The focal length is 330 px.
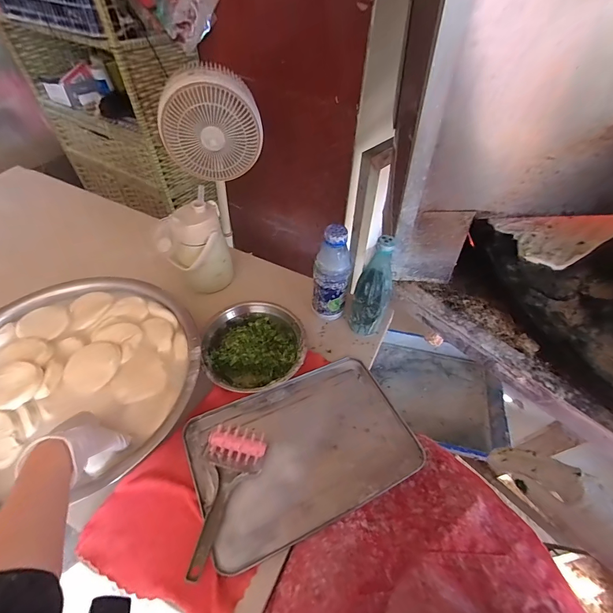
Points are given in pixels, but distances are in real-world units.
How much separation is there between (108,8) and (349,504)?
1.24 m

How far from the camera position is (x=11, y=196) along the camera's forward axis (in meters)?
0.97

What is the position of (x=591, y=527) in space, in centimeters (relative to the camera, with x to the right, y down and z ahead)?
(29.1, 22.6, 32.0)

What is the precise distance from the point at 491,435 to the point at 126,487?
0.84 metres

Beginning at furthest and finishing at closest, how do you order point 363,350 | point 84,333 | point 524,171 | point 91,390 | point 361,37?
1. point 361,37
2. point 363,350
3. point 84,333
4. point 91,390
5. point 524,171

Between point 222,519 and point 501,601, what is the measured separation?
1.235 feet

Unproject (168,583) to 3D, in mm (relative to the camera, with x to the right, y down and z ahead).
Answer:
(-181, 364, 423)

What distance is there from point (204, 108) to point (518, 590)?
42.28 inches

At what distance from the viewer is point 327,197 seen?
4.055ft

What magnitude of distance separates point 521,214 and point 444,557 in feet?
1.70

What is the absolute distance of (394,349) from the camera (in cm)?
100.1

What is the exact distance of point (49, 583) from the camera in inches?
10.09

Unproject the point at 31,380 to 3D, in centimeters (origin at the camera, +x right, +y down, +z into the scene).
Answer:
(-40.6, 11.1, 49.8)

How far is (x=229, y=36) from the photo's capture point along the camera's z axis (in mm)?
1101

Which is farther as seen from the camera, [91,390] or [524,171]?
[91,390]

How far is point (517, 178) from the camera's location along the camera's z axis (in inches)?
18.18

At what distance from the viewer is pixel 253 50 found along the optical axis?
3.593 feet

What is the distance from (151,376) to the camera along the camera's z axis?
0.51m

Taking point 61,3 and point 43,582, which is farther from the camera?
point 61,3

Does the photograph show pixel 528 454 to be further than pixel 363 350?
No

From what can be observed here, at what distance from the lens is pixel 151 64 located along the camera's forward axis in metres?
1.00

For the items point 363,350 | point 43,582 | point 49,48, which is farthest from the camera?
point 49,48

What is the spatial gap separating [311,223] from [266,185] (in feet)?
0.79
